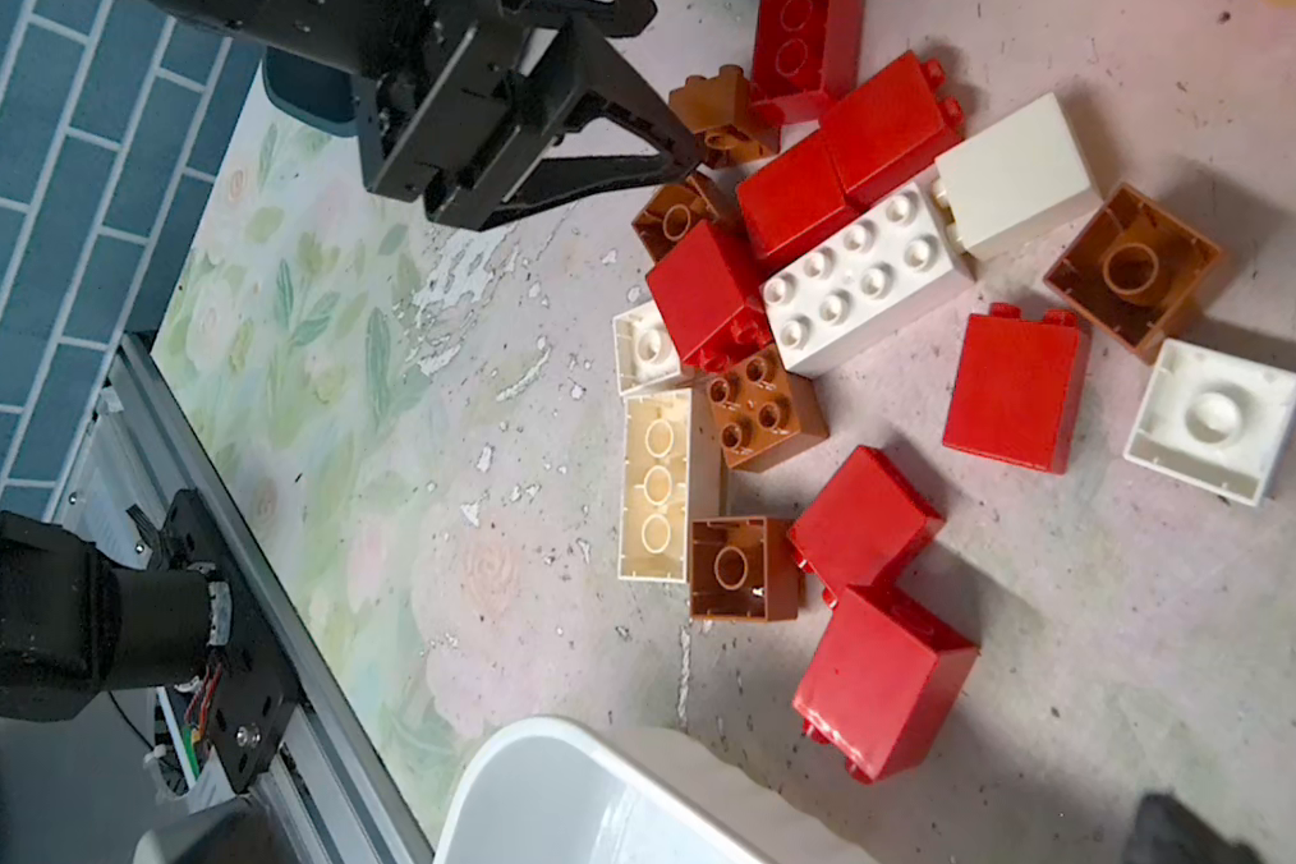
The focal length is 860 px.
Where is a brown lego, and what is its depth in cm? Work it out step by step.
Pixel: (1129, 274)
Opposite edges: (1096, 323), (1175, 218)
Size in pixels = sqrt((1175 - 1096)**2 + (323 - 218)**2) = 131 px
Actual size ~ 3.4 cm
Depth = focal length * actual size / size in pixels = 860 * 3.4 / 131 = 22.3 cm
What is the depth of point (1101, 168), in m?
0.260
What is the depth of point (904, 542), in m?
0.259
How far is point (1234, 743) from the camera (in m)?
0.214
